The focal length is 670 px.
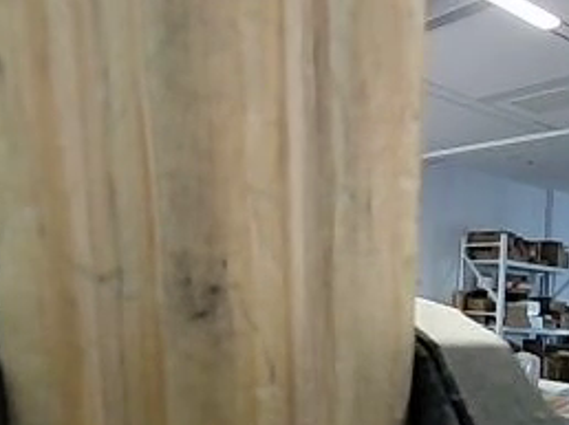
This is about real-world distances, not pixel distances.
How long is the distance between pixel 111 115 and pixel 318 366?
0.03 metres

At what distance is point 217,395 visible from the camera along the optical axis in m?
0.07

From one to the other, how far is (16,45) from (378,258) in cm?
4.4

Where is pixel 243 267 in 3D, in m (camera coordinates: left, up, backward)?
(0.004, -0.006, -0.070)

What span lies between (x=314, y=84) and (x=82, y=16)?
25 mm

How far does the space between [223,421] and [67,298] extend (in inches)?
0.84

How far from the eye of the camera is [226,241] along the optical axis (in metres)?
0.07

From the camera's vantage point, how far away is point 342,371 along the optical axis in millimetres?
71

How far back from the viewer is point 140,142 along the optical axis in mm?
69

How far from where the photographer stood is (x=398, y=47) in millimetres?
73

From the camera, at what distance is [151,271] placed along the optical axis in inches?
2.70

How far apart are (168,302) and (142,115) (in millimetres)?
20

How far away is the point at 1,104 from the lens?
69 mm

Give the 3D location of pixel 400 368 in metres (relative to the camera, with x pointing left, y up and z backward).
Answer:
(-0.012, -0.017, -0.073)

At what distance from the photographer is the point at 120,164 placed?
6.9cm

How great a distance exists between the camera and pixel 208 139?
0.07 meters

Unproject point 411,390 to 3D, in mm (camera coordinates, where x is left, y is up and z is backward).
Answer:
(-14, -20, -74)
